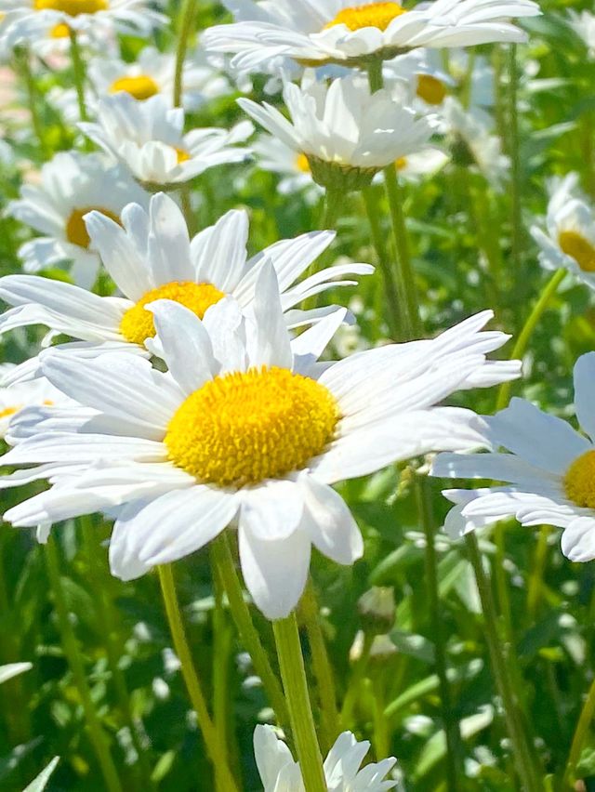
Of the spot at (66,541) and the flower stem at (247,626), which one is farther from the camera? The spot at (66,541)
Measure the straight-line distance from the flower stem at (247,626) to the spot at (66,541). 13.0 cm
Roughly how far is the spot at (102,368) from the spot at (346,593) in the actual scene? 13.8 cm
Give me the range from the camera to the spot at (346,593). 39.6 cm
